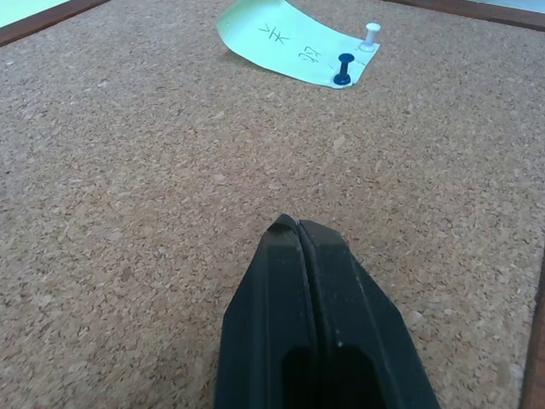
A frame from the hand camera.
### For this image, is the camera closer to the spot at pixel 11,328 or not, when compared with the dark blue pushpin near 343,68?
Yes.

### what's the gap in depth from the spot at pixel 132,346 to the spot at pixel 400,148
About 4.7 centimeters.

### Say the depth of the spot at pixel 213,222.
About 11.2 centimeters.

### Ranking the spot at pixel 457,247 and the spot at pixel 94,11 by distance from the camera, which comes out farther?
The spot at pixel 94,11.

